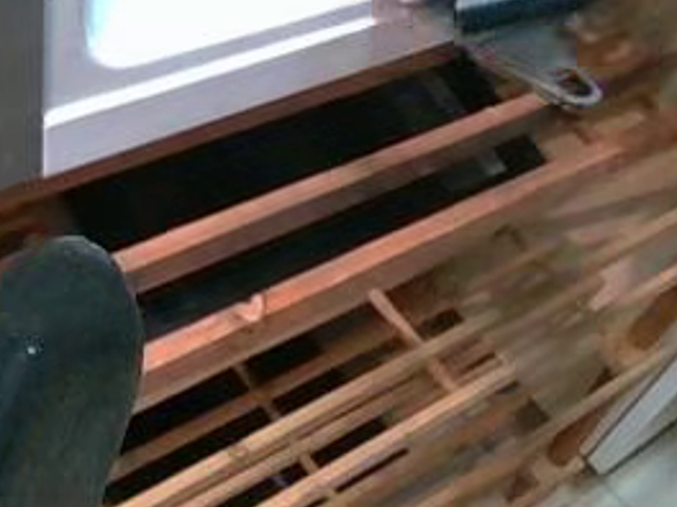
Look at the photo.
Q1. Would you say the spot at pixel (583, 426) or the spot at pixel (660, 39) is farther from the camera?
A1. spot at pixel (583, 426)

Q2. Tell me the distance between the camera and the spot at pixel (626, 93). Give it in inches.
A2. 14.8

Q3. need distance the spot at pixel (583, 426) to the spot at pixel (557, 149)
Give it in inches.
A3. 23.1

Q4. Compared with the spot at pixel (580, 487), is the spot at pixel (155, 154) farther from the camera?
A4. No.

Q5. What is the distance between the spot at pixel (580, 487) and the spot at pixel (155, 154), measured point to point in inches?
A5. 30.2

Q6. Quick one: depth of the spot at pixel (339, 37) in inches?
A6. 12.2

